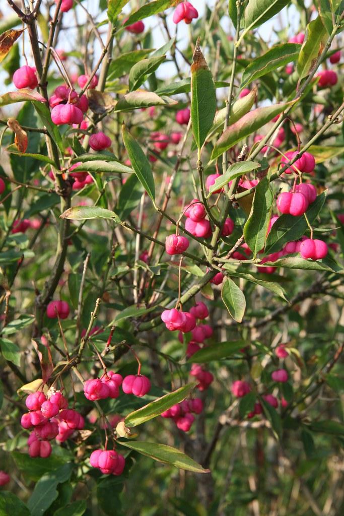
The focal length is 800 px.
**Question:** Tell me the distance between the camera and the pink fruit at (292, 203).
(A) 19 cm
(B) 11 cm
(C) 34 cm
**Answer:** C

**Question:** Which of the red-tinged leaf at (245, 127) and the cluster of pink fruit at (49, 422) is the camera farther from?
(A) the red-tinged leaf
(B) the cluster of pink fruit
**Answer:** B

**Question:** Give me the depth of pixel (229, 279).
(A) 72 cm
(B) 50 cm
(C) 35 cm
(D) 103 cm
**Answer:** C

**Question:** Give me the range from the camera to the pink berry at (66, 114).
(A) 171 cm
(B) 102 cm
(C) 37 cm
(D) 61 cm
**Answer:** C

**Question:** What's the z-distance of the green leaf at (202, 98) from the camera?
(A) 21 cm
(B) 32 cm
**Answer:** B

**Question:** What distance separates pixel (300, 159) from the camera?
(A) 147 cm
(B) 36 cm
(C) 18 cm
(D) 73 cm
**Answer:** B

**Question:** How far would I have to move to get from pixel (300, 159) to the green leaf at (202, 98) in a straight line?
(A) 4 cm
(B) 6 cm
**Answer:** B

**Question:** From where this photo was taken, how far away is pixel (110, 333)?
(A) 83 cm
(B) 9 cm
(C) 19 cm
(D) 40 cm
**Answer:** D

